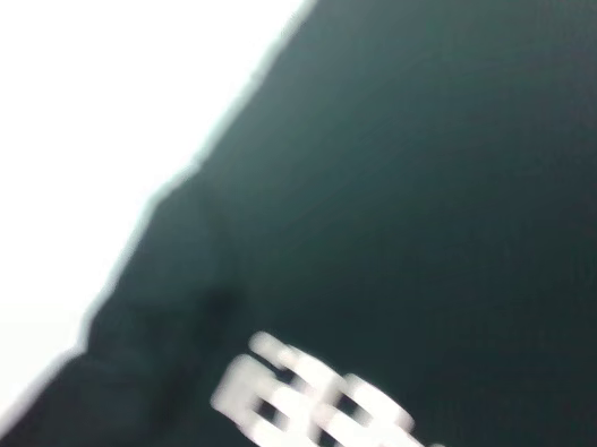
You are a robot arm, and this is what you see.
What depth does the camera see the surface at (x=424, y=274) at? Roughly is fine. 40cm.
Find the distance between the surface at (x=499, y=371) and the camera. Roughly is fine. 35cm.
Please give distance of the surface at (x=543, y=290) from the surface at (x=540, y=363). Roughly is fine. 4cm.
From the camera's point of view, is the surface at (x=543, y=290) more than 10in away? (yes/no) Yes.
